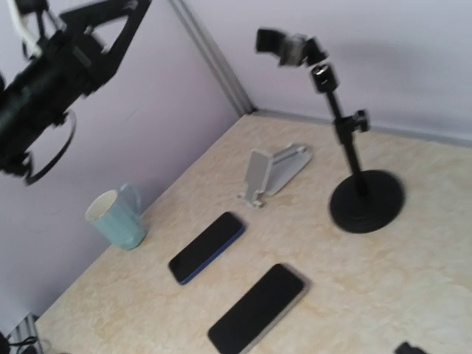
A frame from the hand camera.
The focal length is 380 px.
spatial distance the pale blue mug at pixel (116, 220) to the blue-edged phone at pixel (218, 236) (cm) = 21.1
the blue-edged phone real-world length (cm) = 14.7
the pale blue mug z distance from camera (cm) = 70.6
